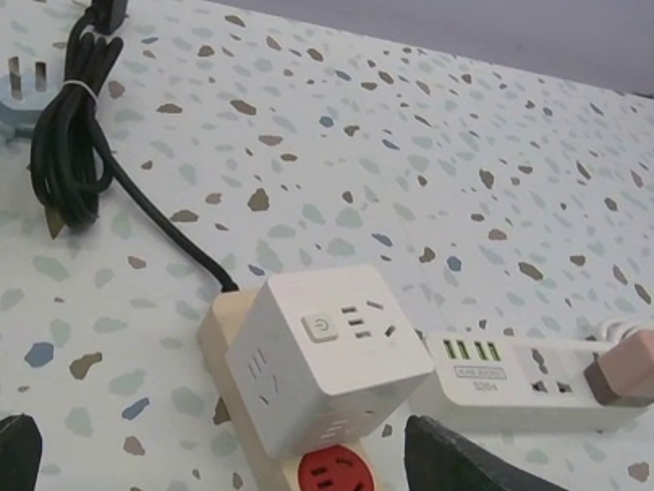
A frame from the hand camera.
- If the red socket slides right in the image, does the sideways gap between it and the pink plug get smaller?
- Yes
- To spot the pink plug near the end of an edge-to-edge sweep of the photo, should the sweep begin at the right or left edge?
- Left
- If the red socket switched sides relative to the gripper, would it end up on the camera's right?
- No
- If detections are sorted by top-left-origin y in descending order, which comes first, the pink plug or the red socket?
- The red socket
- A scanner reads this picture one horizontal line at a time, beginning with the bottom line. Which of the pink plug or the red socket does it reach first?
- The red socket
